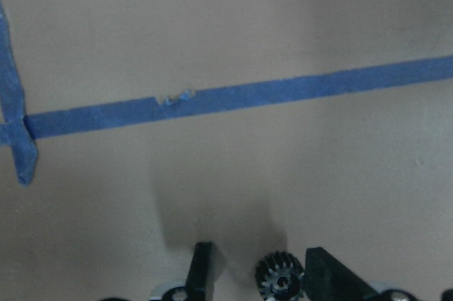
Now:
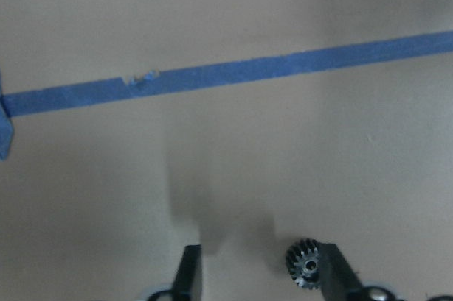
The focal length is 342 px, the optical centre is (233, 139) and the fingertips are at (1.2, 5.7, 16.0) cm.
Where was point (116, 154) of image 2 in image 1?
[146, 178]
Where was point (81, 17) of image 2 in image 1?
[113, 32]
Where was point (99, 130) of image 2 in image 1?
[130, 153]
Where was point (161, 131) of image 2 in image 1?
[195, 154]
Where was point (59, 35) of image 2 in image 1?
[88, 52]
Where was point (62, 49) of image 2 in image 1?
[91, 67]
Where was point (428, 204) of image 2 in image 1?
out of view
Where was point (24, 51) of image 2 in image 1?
[51, 69]
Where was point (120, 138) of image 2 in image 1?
[151, 162]
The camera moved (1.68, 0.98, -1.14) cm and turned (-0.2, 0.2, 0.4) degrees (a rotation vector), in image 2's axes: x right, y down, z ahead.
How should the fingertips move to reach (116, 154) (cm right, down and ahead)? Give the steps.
Match in image 1: (146, 178)
Lens distortion: small
Corrected for the turn = (146, 178) rotated by (0.2, -0.2, -0.4) degrees = (145, 177)
Disparity in x = 145 - 116 = 29 px
Pixels from centre = 145 - 233 = -88 px
Depth = (focal length * move right - pixels from centre * move ahead) / disparity = (342 * 1.68 - (-88) * (-1.14)) / 29 = (574.56 - 100.32) / 29 = 474.24 / 29 = 16.4 cm
Right of the camera = (x - centre x) * depth / focal length = (116 - 233) * 16.4 / 342 = -5.6 cm
Down from the camera = (y - centre y) * depth / focal length = (154 - 139) * 16.4 / 342 = 0.7 cm
From the fingertips = (right, down, depth) - fingertips = (-5.6, 0.7, 16.4) - (1.2, 5.7, 16.0) = (-6.8, -5.0, 0.4) cm
Would closing now pinch that exact spot? no
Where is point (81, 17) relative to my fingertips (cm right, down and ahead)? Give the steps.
Match in image 1: (113, 32)
Lens distortion: small
Corrected for the turn = (113, 32) rotated by (0.2, -0.2, -0.4) degrees = (111, 31)
Disparity in x = 111 - 81 = 30 px
Pixels from centre = 111 - 233 = -122 px
Depth = (focal length * move right - pixels from centre * move ahead) / disparity = (342 * 1.68 - (-122) * (-1.14)) / 30 = (574.56 - 139.08) / 30 = 435.48 / 30 = 14.5 cm
Right of the camera = (x - centre x) * depth / focal length = (81 - 233) * 14.5 / 342 = -6.4 cm
Down from the camera = (y - centre y) * depth / focal length = (17 - 139) * 14.5 / 342 = -5.2 cm
From the fingertips = (right, down, depth) - fingertips = (-6.4, -5.2, 14.5) - (1.2, 5.7, 16.0) = (-7.6, -10.9, -1.5) cm
Would closing now pinch that exact spot? no
